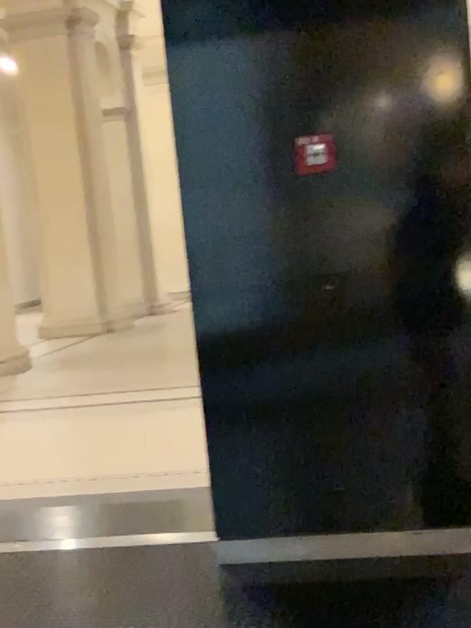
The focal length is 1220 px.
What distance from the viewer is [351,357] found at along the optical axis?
4.37 metres

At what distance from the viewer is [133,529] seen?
4925 mm

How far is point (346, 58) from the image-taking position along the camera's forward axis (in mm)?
4286

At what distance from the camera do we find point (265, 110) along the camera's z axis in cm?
432

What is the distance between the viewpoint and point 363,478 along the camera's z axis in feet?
14.4

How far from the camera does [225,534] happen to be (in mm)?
4526

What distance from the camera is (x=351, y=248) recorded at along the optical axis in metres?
4.34

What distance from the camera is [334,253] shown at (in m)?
4.36

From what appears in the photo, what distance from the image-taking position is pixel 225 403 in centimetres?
442
